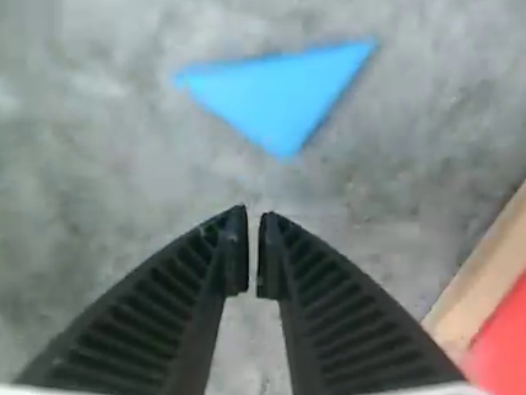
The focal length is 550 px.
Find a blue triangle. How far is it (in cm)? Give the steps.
Position in the image: (276, 92)
Edge pixels: (274, 54), (289, 155)
Size in pixels = sqrt((289 - 274)^2 + (155 - 54)^2) = 102 px
Real size: about 2.6 cm
Depth = focal length * real size / size in pixels = 550 * 2.6 / 102 = 14.0 cm
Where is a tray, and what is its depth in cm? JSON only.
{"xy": [492, 248], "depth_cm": 14.4}
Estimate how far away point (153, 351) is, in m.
0.086
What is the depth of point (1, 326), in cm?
15.9
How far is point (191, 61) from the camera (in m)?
0.139
